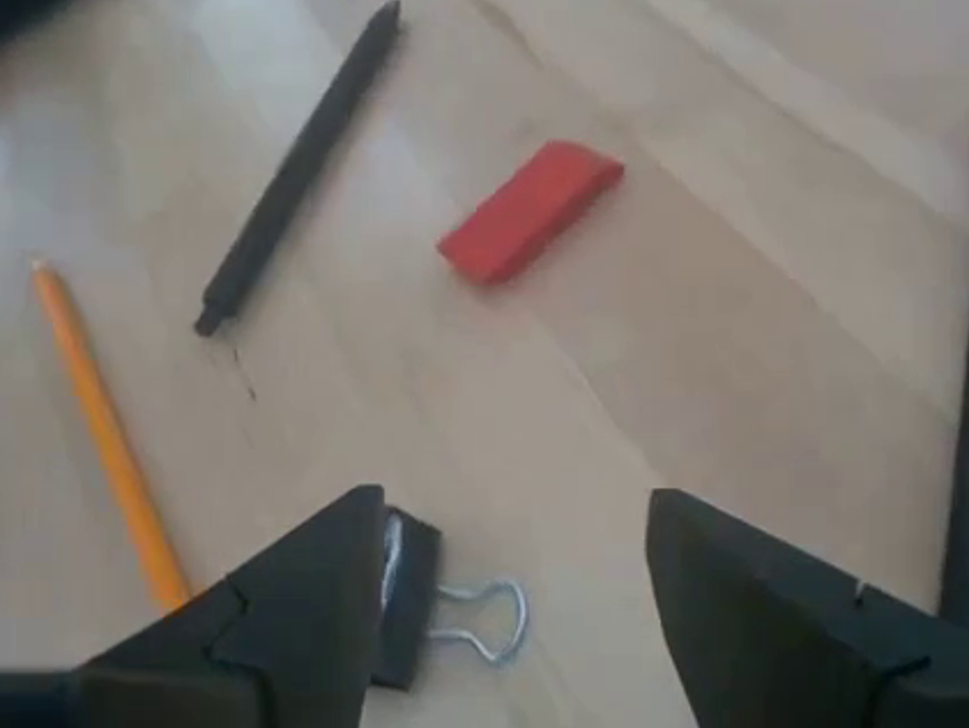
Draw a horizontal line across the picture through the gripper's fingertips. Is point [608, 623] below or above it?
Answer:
below
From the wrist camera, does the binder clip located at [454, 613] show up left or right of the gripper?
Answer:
left
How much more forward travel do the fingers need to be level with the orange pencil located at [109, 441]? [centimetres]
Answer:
~9.1 centimetres
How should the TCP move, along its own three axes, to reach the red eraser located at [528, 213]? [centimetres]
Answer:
right 0.7 centimetres, up 3.4 centimetres, forward 9.9 centimetres
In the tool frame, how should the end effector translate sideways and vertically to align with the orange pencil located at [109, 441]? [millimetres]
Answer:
left 105 millimetres, down 25 millimetres
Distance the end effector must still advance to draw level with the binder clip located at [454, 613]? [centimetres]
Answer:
~2.8 centimetres
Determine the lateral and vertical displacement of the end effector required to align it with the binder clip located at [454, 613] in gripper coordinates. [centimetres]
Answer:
left 1.1 centimetres, down 3.5 centimetres
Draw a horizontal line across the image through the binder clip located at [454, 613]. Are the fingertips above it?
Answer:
yes
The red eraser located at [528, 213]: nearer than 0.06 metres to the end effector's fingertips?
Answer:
no
